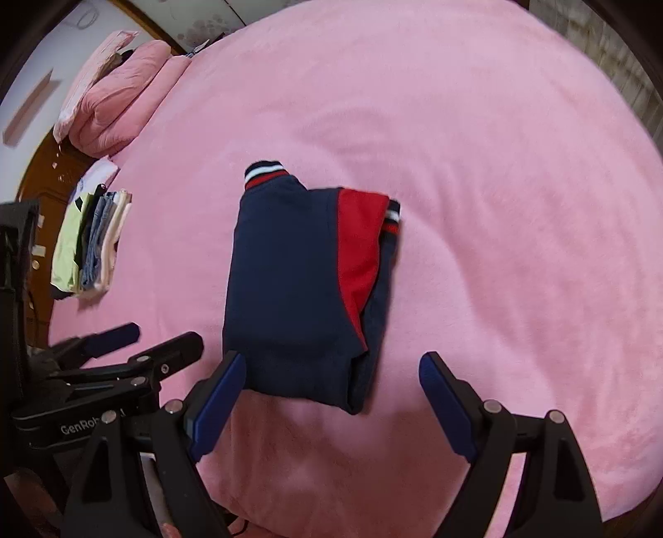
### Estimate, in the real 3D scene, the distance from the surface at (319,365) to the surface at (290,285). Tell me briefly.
Close to 0.069 meters.

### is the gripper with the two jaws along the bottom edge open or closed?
open

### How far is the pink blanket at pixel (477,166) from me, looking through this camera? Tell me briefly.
0.199 meters, roughly.

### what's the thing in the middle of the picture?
folded navy and red garment

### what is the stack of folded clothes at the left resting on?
the pink bed cover

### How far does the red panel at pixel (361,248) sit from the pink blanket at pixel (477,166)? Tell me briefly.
About 0.149 meters apart.

